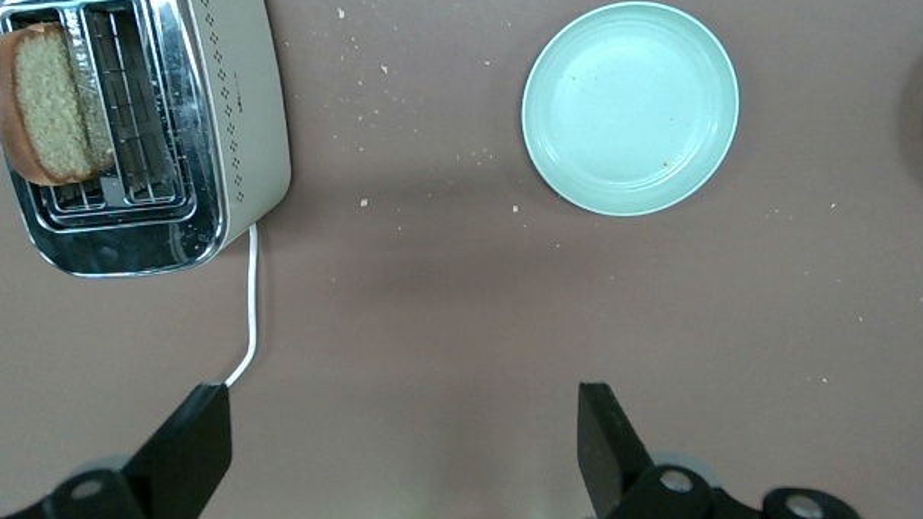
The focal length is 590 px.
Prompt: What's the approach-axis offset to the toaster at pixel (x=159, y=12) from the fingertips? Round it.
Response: 23 centimetres.

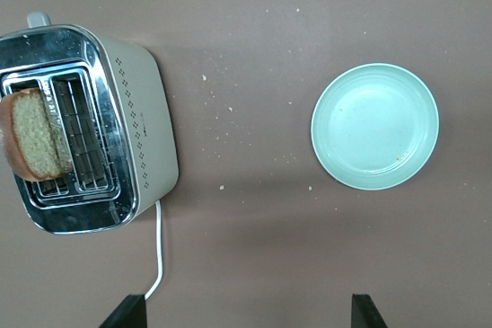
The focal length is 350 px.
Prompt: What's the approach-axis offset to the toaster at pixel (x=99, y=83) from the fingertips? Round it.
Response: 24 centimetres.

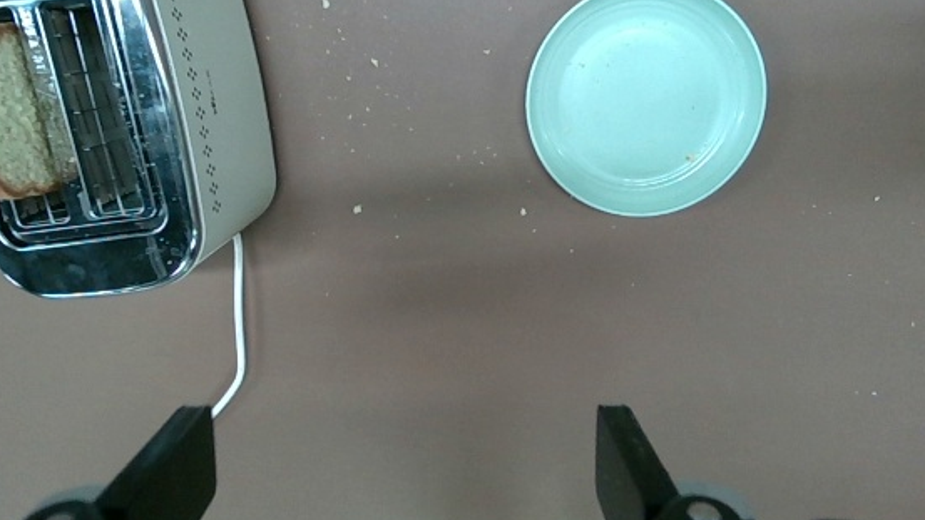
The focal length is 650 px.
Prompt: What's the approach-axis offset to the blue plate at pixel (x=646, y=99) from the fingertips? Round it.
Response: 40 centimetres.

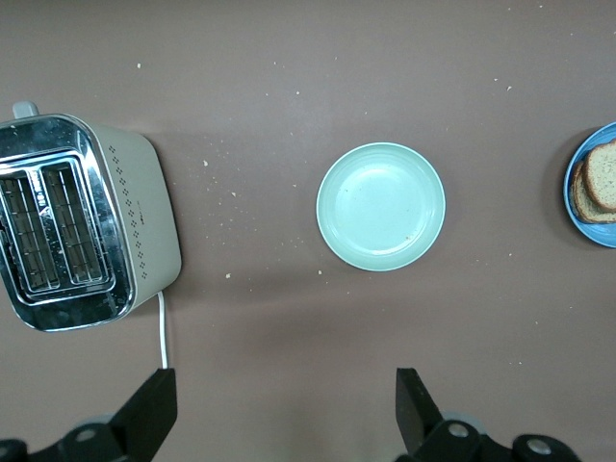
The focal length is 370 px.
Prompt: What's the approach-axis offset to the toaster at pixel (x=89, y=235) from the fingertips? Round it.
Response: 28 centimetres.

